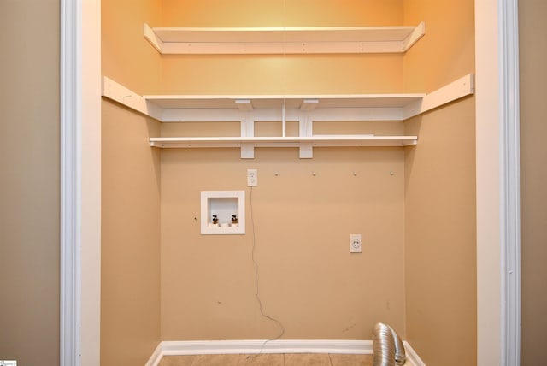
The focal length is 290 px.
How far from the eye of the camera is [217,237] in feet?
7.11

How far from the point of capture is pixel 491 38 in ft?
3.62

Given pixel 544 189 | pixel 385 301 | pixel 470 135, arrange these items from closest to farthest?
pixel 544 189 → pixel 470 135 → pixel 385 301

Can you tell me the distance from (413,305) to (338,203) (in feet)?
2.79

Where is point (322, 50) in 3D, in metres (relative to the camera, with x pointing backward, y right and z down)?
(-2.16, 0.36, -0.97)

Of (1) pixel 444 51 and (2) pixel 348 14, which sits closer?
(1) pixel 444 51

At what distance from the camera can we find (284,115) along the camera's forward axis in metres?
1.96

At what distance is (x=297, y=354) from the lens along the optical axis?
2.12 meters

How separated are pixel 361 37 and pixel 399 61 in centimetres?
36

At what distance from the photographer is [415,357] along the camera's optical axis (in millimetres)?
1958

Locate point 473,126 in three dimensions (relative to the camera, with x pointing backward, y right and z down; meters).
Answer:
(-1.37, 0.93, -0.26)

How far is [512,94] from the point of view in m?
1.06

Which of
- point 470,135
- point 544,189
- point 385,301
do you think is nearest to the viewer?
point 544,189

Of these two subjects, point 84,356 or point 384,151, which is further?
point 384,151

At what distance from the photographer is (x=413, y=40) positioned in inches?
78.6

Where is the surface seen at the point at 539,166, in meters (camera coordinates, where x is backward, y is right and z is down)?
(-1.07, 0.97, -0.06)

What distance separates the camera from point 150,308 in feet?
6.43

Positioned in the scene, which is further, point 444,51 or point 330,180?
point 330,180

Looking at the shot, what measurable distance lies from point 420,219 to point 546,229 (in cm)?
85

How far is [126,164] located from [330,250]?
1.47 meters

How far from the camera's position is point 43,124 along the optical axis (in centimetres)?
108

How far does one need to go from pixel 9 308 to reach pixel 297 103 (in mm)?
1769

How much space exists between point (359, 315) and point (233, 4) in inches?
96.8
